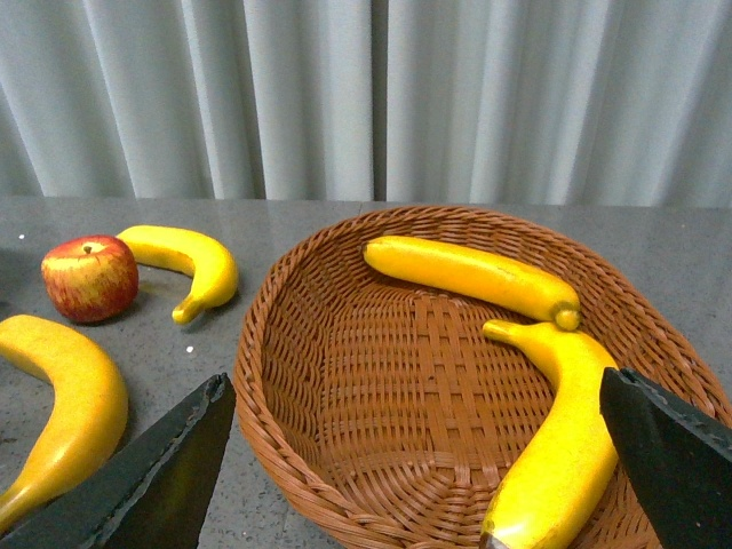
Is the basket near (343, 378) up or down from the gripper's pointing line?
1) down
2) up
1) down

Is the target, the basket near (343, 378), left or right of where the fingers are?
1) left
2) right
1) left

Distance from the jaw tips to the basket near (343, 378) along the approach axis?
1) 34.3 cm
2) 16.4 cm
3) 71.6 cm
2) 16.4 cm

